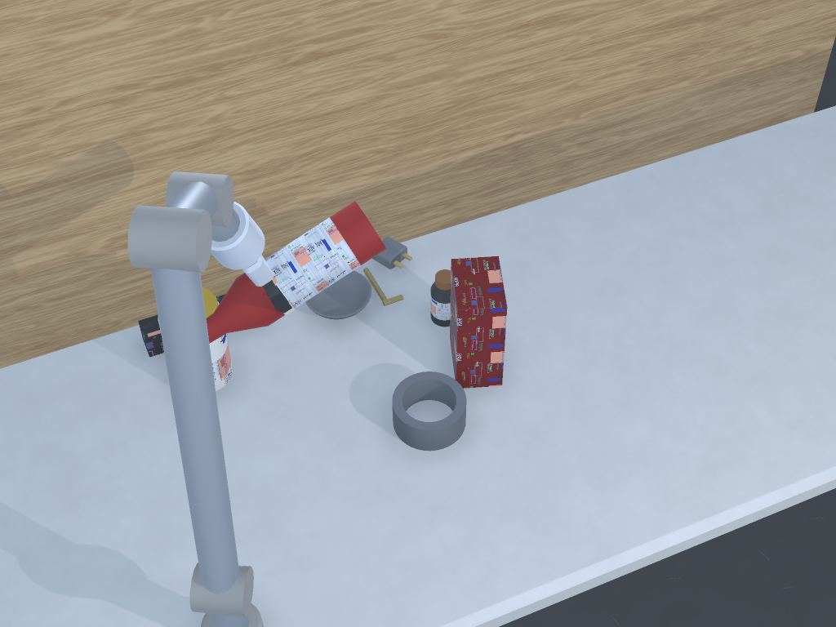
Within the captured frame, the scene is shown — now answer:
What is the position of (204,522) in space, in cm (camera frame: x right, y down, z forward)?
(-23.2, 22.7, 136.4)

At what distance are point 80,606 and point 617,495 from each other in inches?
28.25

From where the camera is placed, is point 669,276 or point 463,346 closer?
point 463,346

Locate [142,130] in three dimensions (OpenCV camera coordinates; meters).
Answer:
(-0.459, -0.305, 2.089)

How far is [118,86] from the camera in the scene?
6.596 ft

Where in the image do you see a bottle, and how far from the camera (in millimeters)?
(441, 298), 1858 millimeters

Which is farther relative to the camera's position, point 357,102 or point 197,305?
point 357,102

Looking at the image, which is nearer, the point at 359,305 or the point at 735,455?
the point at 735,455

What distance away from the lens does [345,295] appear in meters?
1.94

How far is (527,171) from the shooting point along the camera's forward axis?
2553 millimetres

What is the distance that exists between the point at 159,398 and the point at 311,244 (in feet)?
1.22

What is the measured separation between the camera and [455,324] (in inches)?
69.30

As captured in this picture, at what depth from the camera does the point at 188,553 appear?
1.64 metres

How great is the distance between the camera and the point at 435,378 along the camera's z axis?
1.77 meters

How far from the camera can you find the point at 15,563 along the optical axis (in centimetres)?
163.5

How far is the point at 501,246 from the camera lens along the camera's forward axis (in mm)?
2017

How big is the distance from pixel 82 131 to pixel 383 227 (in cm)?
66.7

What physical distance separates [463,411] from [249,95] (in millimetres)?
730
